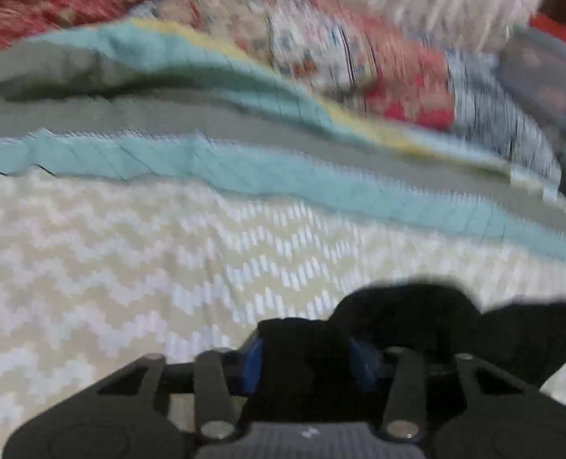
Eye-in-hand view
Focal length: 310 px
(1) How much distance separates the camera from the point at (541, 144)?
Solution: 64.4 cm
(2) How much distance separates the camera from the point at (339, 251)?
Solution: 25.9 cm
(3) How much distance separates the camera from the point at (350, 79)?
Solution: 46.3 cm
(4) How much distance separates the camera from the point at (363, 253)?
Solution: 26.5 cm
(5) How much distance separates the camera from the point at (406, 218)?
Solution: 32.7 cm
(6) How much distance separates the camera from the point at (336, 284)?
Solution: 22.9 cm
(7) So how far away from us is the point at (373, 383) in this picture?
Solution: 8.6 cm
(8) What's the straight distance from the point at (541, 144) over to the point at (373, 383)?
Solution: 94.8 cm
